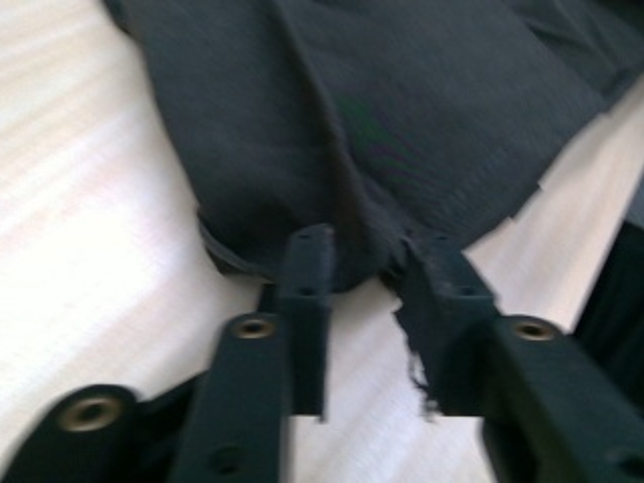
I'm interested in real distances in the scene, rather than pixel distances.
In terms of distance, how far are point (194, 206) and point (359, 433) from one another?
104 millimetres

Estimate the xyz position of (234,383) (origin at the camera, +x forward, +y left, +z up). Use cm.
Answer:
(6.1, 1.2, -2.0)

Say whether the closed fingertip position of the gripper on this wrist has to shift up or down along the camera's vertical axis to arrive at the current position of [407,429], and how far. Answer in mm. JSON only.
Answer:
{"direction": "down", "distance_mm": 56}

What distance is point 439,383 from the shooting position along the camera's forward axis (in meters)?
0.080

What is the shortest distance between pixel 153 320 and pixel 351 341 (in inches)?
2.73

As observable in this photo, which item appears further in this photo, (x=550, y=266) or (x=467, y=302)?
(x=550, y=266)

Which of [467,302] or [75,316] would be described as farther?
[75,316]

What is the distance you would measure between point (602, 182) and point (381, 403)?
0.562ft

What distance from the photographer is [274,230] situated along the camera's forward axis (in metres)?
0.163

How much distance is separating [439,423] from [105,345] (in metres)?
0.115

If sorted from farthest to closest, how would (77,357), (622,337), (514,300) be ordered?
(622,337)
(514,300)
(77,357)

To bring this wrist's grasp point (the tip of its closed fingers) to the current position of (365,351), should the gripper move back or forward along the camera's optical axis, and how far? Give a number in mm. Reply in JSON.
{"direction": "forward", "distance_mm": 45}

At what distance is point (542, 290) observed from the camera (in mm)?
185

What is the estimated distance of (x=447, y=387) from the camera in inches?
3.13

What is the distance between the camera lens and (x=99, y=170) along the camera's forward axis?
0.570 feet

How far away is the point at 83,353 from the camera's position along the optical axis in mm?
142

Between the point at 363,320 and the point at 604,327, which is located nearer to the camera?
the point at 363,320

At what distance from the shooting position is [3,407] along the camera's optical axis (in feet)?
0.429

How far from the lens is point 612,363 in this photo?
0.237 m

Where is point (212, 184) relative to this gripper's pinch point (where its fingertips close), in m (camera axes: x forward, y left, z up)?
(0.052, 0.053, 0.029)

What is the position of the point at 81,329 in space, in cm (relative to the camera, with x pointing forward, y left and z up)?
(14.5, 7.9, -2.9)

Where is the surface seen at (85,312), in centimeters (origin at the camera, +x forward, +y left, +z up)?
(14.8, 7.9, -2.4)

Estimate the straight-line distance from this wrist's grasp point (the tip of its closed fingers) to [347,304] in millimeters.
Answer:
55

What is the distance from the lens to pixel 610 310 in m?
0.252

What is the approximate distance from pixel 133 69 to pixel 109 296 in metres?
0.111

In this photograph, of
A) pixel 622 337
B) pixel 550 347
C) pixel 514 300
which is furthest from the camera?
pixel 622 337

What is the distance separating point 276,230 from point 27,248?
0.086 metres
